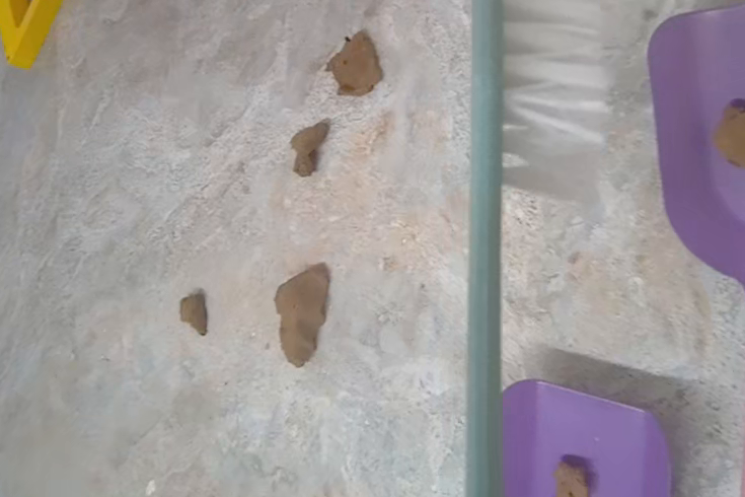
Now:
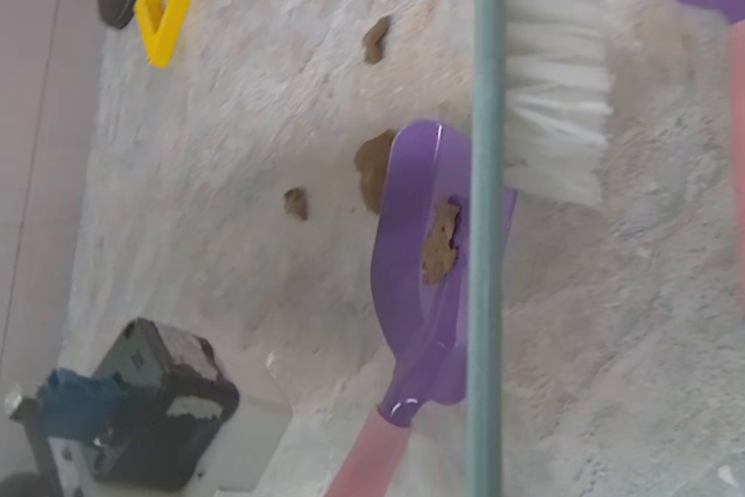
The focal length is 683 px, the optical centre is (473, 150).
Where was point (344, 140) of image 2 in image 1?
[259, 254]
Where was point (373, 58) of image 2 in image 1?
[304, 167]
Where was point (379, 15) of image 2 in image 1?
[315, 115]
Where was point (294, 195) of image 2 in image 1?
[193, 301]
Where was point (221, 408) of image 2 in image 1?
moved
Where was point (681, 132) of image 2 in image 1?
[680, 407]
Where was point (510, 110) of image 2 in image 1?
moved
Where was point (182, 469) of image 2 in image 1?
moved
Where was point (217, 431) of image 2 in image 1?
moved
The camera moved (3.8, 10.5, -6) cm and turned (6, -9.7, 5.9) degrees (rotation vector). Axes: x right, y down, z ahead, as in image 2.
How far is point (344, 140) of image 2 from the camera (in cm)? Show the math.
Same point in image 1: (259, 254)
Lens distortion: small, but non-square pixels can throw off triangulation
Depth ≈ 43.1 cm
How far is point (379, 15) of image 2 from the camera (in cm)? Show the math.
Same point in image 1: (315, 115)
Lens distortion: small, but non-square pixels can throw off triangulation
Depth ≈ 42.8 cm
